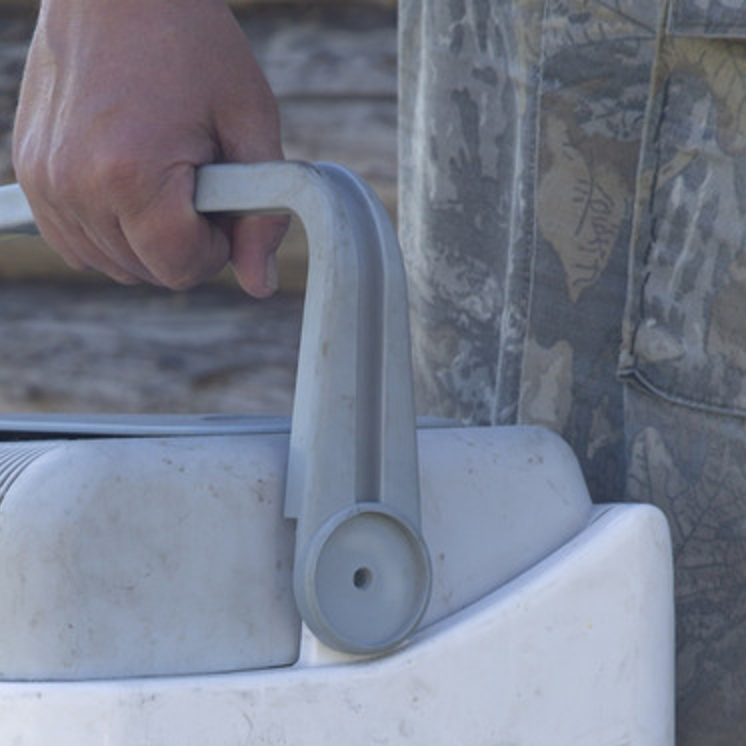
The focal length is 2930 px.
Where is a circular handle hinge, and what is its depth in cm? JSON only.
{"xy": [365, 581], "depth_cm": 102.6}
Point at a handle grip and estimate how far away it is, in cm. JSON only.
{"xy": [329, 385], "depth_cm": 103.0}
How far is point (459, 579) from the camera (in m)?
1.057
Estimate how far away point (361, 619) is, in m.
1.021
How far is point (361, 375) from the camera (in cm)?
103.4
